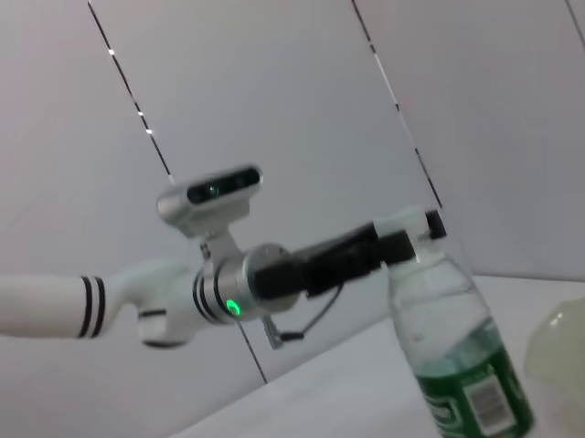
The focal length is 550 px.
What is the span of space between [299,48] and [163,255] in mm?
404

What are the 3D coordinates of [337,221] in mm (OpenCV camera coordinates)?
(66, 2, 936)

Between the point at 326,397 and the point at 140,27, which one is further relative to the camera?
the point at 140,27

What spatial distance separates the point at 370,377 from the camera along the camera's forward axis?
0.732 metres

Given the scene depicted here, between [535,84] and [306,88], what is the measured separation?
0.375 metres

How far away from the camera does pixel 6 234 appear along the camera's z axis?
2.672 feet

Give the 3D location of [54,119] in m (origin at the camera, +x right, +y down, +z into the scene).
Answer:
(-0.362, -0.151, 0.829)

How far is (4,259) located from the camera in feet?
2.669

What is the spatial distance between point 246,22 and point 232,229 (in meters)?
0.335

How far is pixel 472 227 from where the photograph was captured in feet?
3.005

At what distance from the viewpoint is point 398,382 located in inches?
26.74

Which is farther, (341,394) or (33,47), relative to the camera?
(33,47)

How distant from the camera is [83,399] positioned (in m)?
0.839

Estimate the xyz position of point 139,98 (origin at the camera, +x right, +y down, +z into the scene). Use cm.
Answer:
(-24.6, -18.9, 85.9)

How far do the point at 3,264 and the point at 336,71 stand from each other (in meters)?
0.598

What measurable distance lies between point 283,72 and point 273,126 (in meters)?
0.090

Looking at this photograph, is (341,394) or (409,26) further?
(409,26)

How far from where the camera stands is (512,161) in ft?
2.493

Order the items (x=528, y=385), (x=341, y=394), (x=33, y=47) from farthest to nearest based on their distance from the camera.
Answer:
1. (x=33, y=47)
2. (x=341, y=394)
3. (x=528, y=385)

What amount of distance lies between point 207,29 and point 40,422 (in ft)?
2.131

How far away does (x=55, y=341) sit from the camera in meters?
0.831

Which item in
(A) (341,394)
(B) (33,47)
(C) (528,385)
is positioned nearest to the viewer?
(C) (528,385)

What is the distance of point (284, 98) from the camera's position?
913mm
